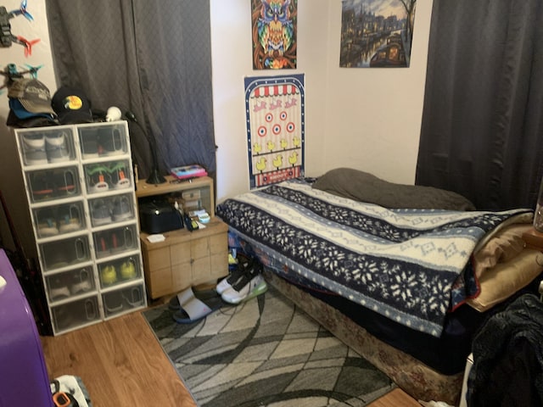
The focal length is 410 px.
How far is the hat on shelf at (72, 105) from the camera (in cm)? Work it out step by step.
Edge pixels: (51, 104), (91, 104)
Actual span ~ 20.8 cm
Apparent span = 91 - 51 = 40 px
Depth = focal length * actual span / apparent span = 410 * 20.8 / 40 = 213.2 cm
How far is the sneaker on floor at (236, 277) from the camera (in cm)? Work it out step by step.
Edge pixels: (248, 255), (219, 294)
Actual span ~ 32.8 cm
Apparent span = sqrt((248 - 219)**2 + (294 - 255)**2) = 49 px
Depth = focal length * actual span / apparent span = 410 * 32.8 / 49 = 274.4 cm
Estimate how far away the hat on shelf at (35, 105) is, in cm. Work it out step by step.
Edge pixels: (32, 77), (32, 126)
Actual span ~ 24.0 cm
Apparent span = 126 - 77 = 49 px
Depth = focal length * actual span / apparent span = 410 * 24.0 / 49 = 200.8 cm
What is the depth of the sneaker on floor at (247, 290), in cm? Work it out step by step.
Edge pixels: (223, 300), (265, 281)
Actual span ~ 29.5 cm
Apparent span = sqrt((265 - 223)**2 + (300 - 281)**2) = 46 px
Depth = focal length * actual span / apparent span = 410 * 29.5 / 46 = 262.9 cm
